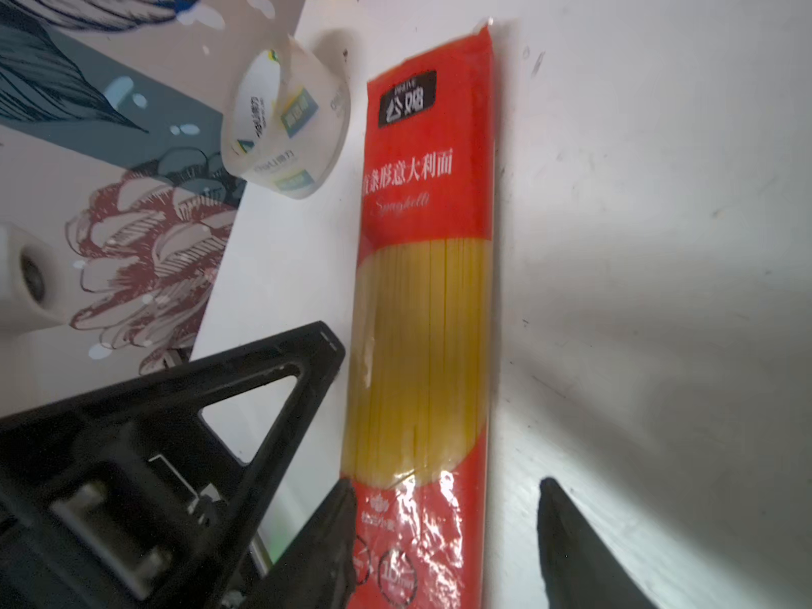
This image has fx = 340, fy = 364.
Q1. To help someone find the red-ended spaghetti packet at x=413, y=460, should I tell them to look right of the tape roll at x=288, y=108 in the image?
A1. yes

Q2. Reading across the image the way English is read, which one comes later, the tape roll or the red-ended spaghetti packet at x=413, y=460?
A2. the red-ended spaghetti packet

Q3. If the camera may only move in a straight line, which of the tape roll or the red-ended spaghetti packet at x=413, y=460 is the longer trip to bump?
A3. the tape roll

